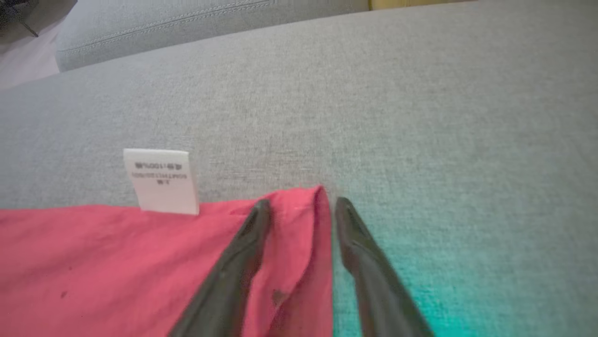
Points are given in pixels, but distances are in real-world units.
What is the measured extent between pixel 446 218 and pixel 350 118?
0.070 m

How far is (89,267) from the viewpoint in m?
0.107

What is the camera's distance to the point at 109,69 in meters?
0.214

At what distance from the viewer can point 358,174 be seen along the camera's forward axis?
0.370 ft

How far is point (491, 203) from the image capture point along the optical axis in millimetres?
98

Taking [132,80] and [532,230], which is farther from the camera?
[132,80]

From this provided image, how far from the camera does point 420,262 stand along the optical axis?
0.092 metres

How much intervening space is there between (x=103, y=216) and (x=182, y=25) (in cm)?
33.8

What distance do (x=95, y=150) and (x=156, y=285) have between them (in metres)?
0.114

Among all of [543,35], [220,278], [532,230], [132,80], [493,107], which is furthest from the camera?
[132,80]

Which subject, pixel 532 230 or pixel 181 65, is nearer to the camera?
pixel 532 230

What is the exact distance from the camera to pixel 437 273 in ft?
0.292

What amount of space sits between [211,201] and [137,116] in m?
0.101

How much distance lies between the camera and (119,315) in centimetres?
9.4

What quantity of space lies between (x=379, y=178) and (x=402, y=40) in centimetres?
11.9

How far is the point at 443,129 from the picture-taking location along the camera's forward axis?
4.67 inches

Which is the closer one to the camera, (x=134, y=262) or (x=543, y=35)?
(x=134, y=262)

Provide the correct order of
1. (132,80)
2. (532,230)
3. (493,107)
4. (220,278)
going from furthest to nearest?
(132,80) > (493,107) > (532,230) > (220,278)

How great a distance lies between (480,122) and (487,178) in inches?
1.34

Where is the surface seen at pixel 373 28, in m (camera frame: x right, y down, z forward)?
(0.057, -0.124, 0.177)

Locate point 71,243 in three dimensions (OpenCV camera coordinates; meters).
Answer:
(-0.113, 0.028, 0.110)

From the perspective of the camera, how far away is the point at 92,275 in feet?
0.342

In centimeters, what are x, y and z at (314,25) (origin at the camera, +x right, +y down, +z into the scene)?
(1.3, -13.9, 19.5)
